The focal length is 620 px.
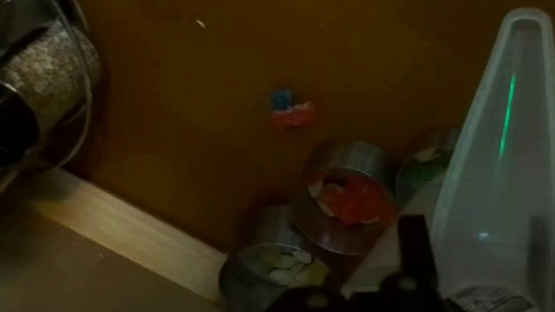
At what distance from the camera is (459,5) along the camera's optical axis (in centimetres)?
31.7

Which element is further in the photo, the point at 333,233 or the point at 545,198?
the point at 333,233

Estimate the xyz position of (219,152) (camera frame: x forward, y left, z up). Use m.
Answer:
(0.423, 0.038, 0.002)

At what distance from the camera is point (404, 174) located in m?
0.368

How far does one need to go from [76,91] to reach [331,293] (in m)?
0.291

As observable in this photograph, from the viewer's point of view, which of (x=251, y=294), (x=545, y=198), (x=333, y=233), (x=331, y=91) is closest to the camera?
(x=545, y=198)

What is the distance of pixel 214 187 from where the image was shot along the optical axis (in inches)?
17.46

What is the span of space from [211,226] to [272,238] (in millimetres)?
81

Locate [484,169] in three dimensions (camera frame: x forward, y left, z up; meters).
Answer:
(0.163, -0.057, -0.003)

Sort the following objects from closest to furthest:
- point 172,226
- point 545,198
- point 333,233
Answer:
point 545,198, point 333,233, point 172,226

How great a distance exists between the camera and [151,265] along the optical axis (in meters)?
0.451

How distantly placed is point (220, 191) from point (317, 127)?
9.6cm

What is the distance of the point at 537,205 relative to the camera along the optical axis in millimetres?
156

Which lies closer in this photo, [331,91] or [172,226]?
[331,91]

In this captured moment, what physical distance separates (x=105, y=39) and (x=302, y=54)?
0.125 m

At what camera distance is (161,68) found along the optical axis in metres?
0.400

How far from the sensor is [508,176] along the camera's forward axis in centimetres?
16.1

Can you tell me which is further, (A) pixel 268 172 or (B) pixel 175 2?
(A) pixel 268 172

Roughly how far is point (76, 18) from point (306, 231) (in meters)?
0.189

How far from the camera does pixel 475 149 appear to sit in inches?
6.41

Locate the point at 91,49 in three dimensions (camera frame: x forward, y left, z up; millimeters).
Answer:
(395, 110, 63)

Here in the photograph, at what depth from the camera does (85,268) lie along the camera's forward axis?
0.434m

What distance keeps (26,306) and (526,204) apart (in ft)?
1.115
